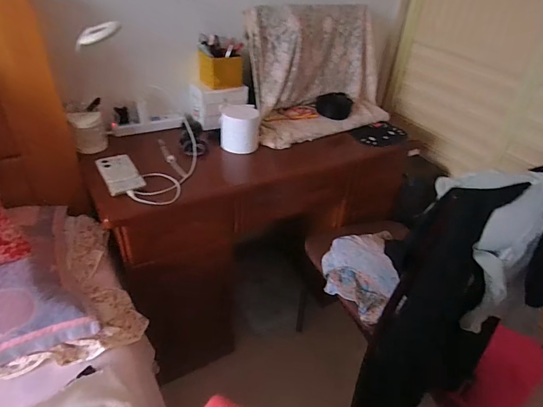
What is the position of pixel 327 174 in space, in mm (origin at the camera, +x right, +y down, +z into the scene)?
(194, -97, 1265)

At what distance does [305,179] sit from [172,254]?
0.51 meters

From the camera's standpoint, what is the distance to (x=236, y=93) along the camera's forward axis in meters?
1.18

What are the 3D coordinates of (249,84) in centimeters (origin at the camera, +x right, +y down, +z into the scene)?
(-6.8, -37.7, 120.0)

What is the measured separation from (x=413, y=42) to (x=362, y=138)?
0.64 metres

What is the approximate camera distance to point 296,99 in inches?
51.82

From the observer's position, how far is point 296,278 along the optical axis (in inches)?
57.02

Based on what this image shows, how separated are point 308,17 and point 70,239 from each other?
95.8 centimetres

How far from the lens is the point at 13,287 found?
0.74m

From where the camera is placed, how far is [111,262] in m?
0.95

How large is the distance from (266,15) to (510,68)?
2.887 feet

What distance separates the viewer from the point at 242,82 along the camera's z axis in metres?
1.20

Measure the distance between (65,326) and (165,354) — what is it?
1.683ft

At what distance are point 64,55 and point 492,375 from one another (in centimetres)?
151.8

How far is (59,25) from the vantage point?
2.977 feet

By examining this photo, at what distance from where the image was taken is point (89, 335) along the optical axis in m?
0.73

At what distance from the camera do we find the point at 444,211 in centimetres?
65.8

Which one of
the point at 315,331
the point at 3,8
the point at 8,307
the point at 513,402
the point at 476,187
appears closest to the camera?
the point at 476,187

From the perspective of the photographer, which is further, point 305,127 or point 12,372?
point 305,127

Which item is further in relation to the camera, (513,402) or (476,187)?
(513,402)

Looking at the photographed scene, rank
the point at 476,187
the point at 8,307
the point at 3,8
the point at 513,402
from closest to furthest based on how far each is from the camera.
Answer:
the point at 476,187 < the point at 8,307 < the point at 3,8 < the point at 513,402

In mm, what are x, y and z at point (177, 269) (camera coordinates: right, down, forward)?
(-288, 205, 1155)

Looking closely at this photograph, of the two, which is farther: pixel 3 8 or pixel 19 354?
pixel 3 8
